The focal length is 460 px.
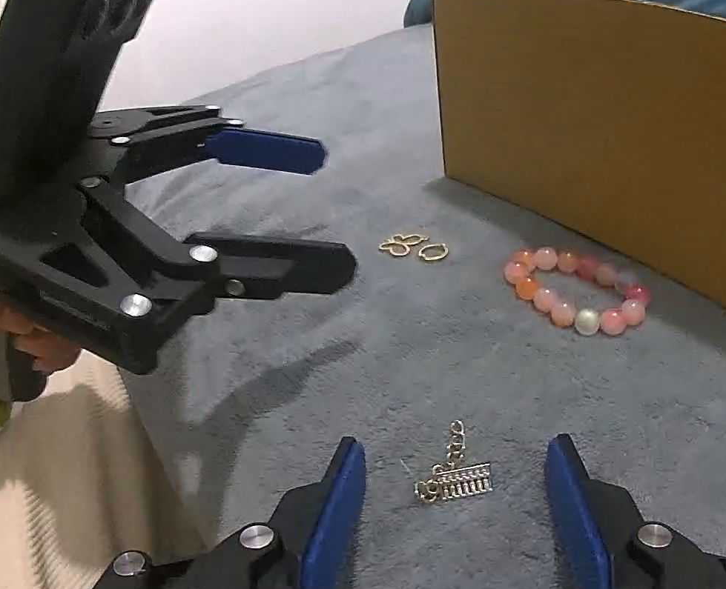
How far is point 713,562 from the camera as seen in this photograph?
5.4 cm

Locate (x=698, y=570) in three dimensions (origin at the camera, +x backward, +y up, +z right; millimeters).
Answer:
(-49, -46, 53)

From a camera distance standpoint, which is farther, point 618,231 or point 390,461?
point 618,231

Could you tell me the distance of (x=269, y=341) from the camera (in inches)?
7.10

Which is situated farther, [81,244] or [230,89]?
[230,89]

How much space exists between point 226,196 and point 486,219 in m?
0.175

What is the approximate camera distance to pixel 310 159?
0.221 meters

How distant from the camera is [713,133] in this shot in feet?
0.372

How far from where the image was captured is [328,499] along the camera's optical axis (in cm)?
9.0

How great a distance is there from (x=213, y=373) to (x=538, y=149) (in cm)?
17.1

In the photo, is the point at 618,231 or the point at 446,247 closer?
the point at 618,231

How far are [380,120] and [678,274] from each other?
0.286m

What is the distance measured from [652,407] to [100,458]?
278 mm

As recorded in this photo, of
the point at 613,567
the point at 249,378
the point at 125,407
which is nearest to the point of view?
the point at 613,567

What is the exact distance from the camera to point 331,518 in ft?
0.281

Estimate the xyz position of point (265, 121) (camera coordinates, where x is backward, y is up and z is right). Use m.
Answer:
(-0.429, 0.173, -0.104)

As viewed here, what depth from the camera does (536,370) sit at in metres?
0.140

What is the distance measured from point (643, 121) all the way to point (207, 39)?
1.577 metres

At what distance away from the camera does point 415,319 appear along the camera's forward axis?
0.171 meters

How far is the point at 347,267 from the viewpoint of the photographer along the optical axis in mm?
145

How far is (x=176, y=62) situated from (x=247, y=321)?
1.497 m

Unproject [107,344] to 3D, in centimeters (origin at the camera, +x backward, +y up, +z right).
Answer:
(-10.4, -1.1, -6.7)

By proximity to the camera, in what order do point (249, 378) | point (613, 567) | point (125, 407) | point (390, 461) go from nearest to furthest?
1. point (613, 567)
2. point (390, 461)
3. point (249, 378)
4. point (125, 407)
